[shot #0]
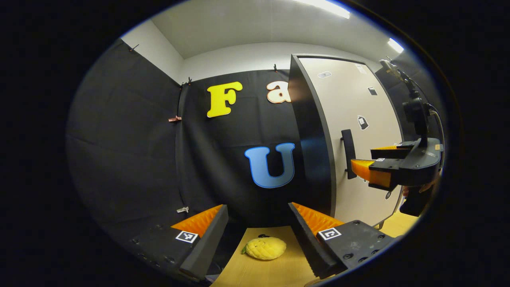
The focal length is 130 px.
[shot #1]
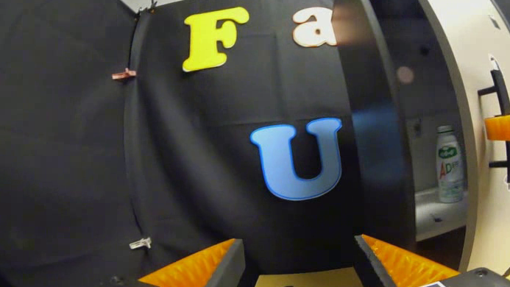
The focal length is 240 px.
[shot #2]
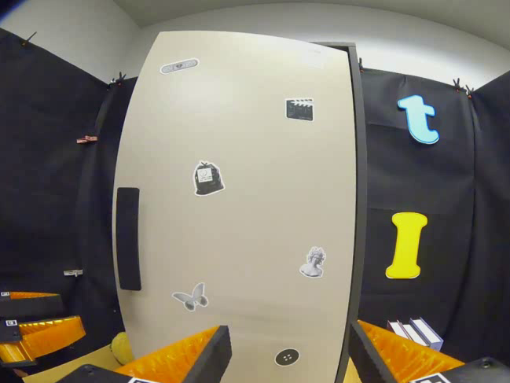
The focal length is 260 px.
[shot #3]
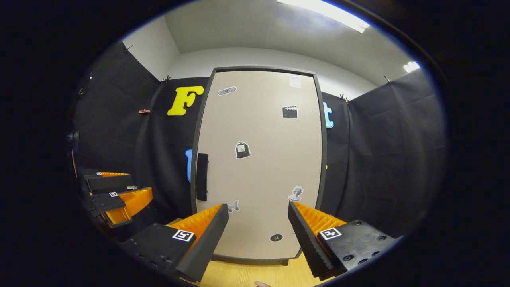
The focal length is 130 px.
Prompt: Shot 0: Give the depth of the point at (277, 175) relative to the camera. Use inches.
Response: 31.3 inches.

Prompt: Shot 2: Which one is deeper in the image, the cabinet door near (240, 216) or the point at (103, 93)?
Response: The point at (103, 93).

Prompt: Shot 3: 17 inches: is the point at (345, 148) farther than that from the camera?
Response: Yes.

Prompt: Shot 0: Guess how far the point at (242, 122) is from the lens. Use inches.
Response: 34.3 inches.

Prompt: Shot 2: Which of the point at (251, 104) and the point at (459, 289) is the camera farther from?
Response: The point at (459, 289).

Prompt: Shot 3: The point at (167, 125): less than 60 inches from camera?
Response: Yes.

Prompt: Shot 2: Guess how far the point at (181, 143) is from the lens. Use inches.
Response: 11.9 inches.

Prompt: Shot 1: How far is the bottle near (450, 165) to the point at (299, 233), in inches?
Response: 23.0 inches.

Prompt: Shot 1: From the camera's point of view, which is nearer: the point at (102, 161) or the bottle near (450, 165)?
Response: The bottle near (450, 165).

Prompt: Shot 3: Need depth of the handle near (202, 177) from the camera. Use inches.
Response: 12.6 inches.

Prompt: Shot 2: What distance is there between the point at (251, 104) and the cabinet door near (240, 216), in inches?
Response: 6.5 inches.

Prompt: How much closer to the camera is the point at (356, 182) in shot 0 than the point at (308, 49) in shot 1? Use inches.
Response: 22.4 inches.

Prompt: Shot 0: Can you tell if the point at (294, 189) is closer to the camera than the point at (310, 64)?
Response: No.

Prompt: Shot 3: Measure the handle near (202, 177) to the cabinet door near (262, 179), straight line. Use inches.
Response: 6.4 inches.

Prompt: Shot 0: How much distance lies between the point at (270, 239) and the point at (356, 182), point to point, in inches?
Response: 18.7 inches.

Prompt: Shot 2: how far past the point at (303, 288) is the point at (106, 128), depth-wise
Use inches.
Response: 29.0 inches.

